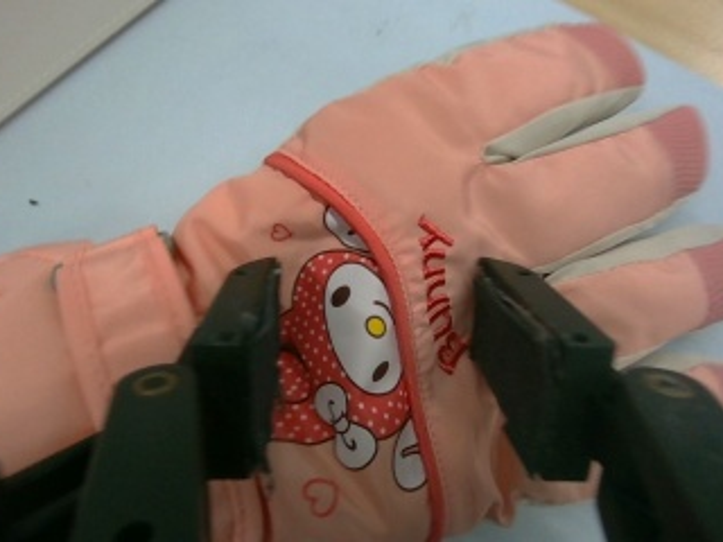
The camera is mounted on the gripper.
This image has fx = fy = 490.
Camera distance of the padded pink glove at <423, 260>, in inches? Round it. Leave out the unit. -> 4
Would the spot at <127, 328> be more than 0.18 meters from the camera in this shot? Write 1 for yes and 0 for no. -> 0
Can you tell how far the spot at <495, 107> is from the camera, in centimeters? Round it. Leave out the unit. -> 11
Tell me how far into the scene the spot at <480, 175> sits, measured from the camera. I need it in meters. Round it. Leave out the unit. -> 0.10
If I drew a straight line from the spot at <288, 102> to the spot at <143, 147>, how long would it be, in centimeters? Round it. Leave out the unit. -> 5
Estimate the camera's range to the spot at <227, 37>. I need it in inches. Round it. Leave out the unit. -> 7
